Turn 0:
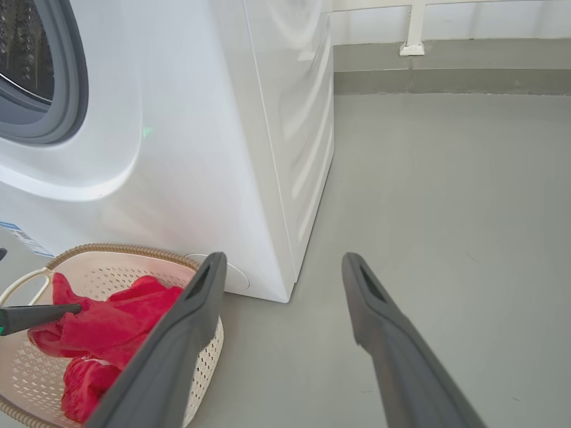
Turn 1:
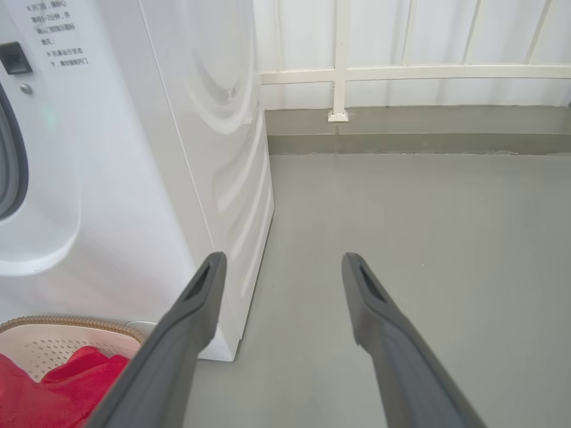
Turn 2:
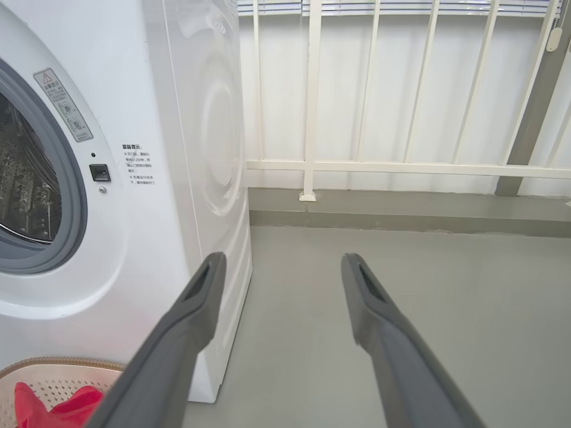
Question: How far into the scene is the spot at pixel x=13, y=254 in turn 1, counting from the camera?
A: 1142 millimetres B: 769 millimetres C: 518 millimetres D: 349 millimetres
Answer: D

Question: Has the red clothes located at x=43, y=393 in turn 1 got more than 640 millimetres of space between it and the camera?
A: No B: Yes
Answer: A

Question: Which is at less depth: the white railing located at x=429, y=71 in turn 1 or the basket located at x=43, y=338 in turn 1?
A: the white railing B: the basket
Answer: B

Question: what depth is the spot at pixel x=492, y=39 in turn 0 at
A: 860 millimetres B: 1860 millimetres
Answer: A

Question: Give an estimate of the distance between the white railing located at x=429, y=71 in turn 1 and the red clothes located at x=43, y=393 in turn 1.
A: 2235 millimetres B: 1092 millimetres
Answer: B

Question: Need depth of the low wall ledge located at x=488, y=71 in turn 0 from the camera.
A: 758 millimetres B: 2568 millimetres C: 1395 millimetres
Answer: A

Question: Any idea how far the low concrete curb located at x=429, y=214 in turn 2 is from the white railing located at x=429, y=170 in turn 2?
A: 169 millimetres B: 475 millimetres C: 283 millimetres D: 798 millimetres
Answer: A

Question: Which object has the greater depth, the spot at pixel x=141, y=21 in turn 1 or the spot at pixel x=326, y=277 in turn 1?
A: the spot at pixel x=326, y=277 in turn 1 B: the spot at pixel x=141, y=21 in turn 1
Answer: A

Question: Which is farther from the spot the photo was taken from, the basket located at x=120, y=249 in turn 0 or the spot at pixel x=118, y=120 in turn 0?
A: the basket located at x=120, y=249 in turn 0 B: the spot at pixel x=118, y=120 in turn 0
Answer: A

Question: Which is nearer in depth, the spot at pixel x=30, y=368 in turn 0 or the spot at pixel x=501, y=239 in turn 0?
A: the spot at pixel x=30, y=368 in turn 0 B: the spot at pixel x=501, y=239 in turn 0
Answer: A

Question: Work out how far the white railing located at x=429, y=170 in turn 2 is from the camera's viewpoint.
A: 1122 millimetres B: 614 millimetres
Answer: A

